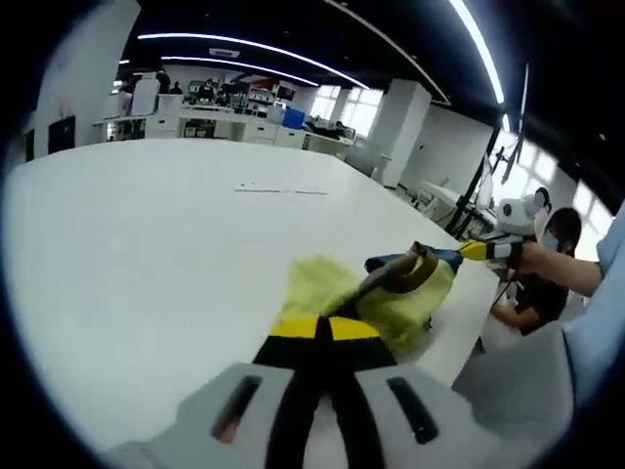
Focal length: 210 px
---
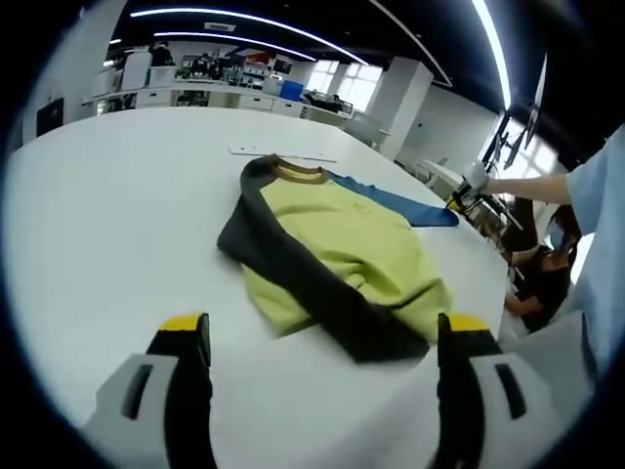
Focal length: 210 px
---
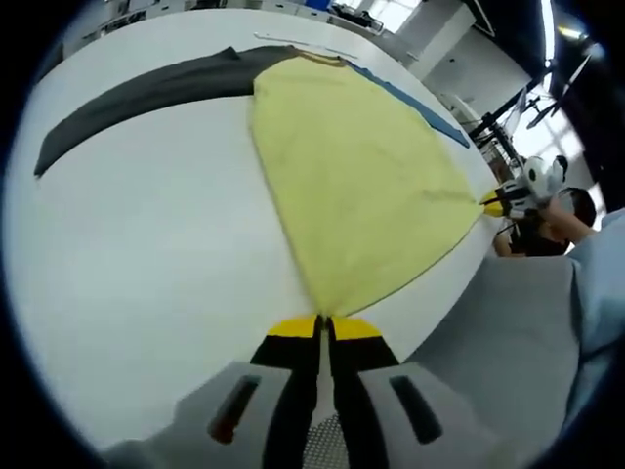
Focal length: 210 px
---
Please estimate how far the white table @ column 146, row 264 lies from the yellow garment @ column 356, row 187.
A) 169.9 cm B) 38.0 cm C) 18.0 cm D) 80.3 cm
C
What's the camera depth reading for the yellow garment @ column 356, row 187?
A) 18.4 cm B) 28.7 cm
A
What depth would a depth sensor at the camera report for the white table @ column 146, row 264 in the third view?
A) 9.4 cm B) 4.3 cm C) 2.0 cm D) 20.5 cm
A
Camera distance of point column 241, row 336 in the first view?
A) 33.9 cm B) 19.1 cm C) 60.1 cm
B
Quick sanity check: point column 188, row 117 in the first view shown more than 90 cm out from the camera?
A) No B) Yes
B
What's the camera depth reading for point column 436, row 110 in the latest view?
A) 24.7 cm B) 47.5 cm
B
